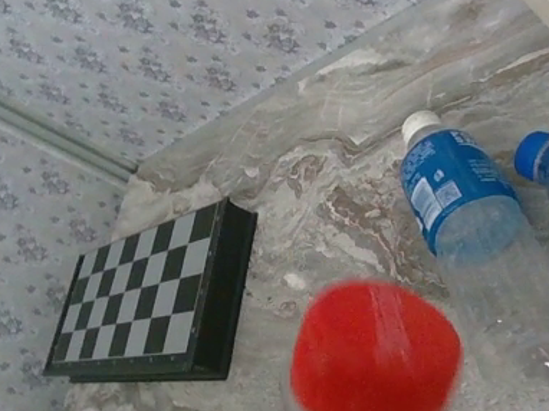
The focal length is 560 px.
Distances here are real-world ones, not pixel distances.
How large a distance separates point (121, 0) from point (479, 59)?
40.1 cm

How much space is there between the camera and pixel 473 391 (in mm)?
342

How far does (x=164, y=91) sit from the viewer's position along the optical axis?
781 millimetres

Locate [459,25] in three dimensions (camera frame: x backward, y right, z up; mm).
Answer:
(-497, 161, 157)

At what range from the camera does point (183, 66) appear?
2.394 feet

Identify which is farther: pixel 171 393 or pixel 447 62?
pixel 171 393

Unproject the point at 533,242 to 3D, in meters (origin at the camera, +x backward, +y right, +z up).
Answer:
(-0.344, 0.161, -0.023)

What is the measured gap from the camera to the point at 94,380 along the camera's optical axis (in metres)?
0.71

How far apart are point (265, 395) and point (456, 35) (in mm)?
355

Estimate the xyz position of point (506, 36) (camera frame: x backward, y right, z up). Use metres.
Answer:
(-0.449, 0.184, 0.134)

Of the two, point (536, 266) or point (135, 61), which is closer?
point (536, 266)

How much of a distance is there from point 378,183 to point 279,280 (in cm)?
13.1

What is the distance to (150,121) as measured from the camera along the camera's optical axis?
0.85 meters

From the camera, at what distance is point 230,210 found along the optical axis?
22.92 inches

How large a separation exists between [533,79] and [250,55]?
0.37 meters

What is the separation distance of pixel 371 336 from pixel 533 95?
364 millimetres

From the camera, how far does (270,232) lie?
573 mm

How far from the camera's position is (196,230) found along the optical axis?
0.60 m

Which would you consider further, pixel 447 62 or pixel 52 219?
pixel 52 219

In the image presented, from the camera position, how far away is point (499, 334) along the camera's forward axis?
13.64 inches

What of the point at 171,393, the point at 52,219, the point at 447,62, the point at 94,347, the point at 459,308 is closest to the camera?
the point at 459,308

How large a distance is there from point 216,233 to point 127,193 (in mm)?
393

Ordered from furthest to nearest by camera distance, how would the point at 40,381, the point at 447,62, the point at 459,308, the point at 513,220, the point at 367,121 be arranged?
the point at 40,381
the point at 367,121
the point at 447,62
the point at 459,308
the point at 513,220
